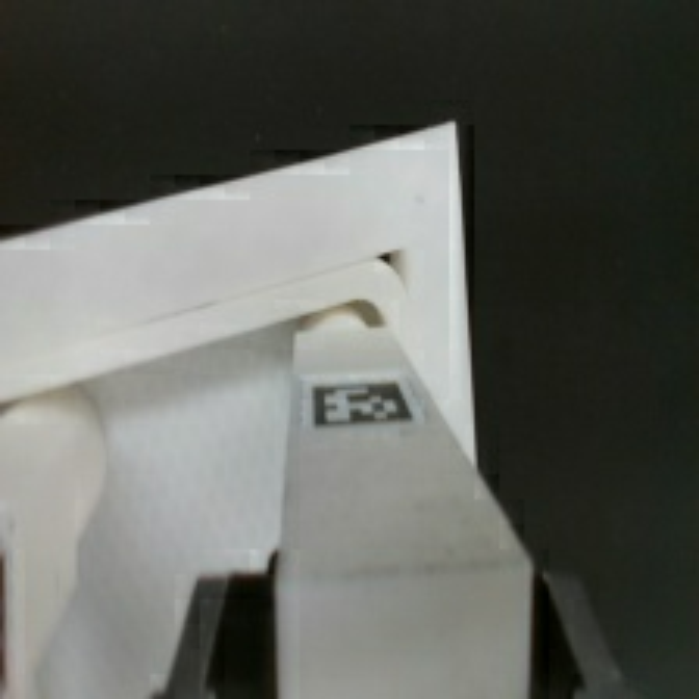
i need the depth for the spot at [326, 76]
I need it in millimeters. 184
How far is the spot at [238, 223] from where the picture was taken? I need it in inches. 6.2
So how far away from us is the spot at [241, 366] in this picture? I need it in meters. 0.190
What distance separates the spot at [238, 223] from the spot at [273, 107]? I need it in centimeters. 3.8
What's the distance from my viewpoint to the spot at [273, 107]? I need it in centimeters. 18.3
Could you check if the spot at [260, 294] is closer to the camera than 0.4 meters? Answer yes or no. Yes.
